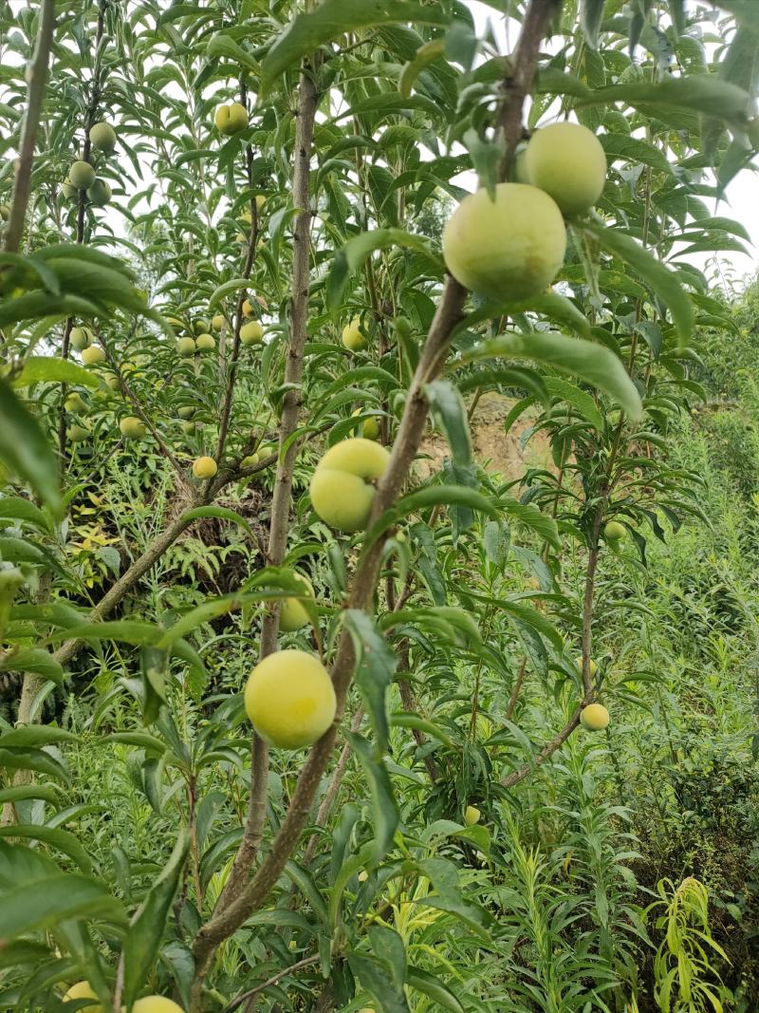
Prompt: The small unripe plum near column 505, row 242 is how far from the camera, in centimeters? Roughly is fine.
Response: Its depth is about 38 centimeters.

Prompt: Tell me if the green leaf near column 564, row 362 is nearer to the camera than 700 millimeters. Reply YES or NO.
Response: YES

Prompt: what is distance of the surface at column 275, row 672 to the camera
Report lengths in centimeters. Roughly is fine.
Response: About 44 centimeters.

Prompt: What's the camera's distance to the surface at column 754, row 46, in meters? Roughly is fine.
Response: I'd estimate 0.46 meters.

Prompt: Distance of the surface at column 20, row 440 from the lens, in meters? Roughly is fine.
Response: It's roughly 0.35 meters from the lens.

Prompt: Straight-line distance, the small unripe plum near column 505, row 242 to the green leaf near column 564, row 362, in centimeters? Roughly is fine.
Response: Approximately 6 centimeters.

